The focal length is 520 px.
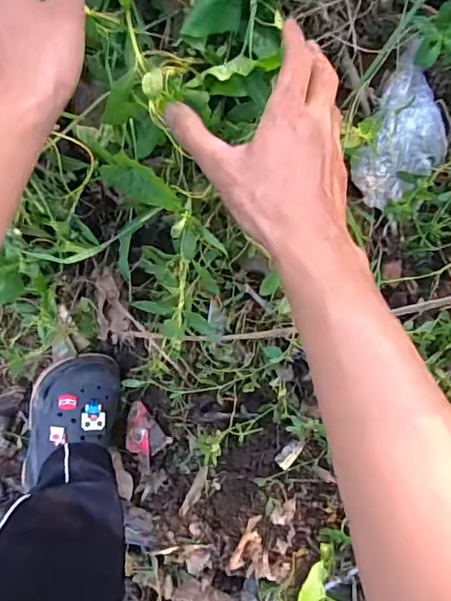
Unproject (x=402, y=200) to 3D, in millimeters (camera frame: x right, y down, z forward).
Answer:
(194, -109, 565)

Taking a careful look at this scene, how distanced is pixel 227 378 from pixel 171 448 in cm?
16.5

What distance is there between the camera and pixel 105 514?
0.68 meters

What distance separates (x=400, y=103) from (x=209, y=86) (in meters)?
0.22

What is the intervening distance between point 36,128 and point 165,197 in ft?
0.63

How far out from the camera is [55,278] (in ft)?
2.18

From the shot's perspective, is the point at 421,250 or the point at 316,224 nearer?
the point at 316,224

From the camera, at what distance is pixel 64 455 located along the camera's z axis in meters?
0.72

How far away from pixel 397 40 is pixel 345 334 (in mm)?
377

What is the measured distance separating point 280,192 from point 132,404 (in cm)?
56.5

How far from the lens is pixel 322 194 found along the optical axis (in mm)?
321

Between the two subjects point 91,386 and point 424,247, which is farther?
point 91,386

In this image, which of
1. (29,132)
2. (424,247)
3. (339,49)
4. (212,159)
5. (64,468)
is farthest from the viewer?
(64,468)

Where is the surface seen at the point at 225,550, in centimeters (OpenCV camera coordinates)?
(0.1, 37.6, 76.0)

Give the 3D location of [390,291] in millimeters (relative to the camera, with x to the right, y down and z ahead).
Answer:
(207, -11, 643)

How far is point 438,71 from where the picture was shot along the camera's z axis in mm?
575

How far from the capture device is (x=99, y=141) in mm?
452

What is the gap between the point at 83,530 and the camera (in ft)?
2.04

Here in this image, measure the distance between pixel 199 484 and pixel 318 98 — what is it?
0.60 meters

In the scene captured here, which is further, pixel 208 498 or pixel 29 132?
pixel 208 498

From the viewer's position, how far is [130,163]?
17.20 inches

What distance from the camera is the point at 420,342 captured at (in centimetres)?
63.2

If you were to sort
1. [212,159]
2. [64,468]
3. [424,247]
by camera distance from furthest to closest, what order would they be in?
[64,468] > [424,247] > [212,159]
